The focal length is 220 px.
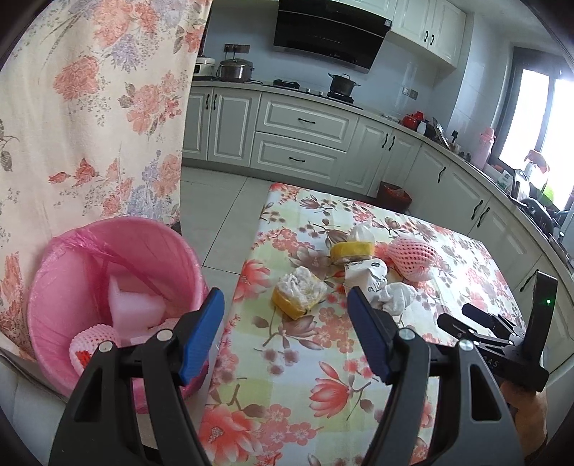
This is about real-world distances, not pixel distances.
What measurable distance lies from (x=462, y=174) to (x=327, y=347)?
135.0 centimetres

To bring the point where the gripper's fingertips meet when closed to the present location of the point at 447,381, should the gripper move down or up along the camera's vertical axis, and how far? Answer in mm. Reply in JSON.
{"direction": "down", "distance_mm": 21}

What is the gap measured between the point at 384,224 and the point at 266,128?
135.4 cm

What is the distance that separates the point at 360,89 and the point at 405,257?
1990 mm

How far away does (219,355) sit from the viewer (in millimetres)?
220

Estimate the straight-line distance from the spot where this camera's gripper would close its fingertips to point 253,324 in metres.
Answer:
0.155

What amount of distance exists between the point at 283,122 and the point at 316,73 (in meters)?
0.715

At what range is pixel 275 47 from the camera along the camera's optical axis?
1.478 metres

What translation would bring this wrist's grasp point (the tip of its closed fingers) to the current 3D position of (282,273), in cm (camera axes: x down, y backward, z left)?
(2.2, -20.3, 0.4)

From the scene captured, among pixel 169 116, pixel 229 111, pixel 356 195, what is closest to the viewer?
pixel 169 116

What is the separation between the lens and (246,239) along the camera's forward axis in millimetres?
1266

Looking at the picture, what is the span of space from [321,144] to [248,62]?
948 mm

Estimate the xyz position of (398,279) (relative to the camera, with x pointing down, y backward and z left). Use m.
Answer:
(0.081, -0.368, -0.209)

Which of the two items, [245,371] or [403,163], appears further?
[403,163]

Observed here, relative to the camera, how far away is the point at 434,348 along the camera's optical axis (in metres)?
0.067

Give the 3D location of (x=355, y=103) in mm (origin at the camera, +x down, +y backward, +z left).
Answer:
(-1214, -1691, -641)

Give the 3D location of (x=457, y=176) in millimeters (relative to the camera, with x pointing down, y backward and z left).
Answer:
(-370, -1026, -1062)

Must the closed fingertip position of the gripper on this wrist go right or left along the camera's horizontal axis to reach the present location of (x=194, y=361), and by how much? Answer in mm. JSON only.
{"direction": "left", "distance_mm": 35}

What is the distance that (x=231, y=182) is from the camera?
1715mm

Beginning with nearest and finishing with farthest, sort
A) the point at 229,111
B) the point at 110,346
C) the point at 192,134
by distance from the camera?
the point at 110,346 < the point at 229,111 < the point at 192,134

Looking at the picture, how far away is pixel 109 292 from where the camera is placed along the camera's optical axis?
0.253 meters

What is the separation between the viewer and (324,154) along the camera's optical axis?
5.333 feet

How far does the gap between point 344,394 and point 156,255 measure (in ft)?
1.019

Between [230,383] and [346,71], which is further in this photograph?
[346,71]

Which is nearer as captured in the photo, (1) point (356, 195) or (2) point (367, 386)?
(2) point (367, 386)

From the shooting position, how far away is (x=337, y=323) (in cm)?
28.1

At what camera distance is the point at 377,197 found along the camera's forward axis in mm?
1715
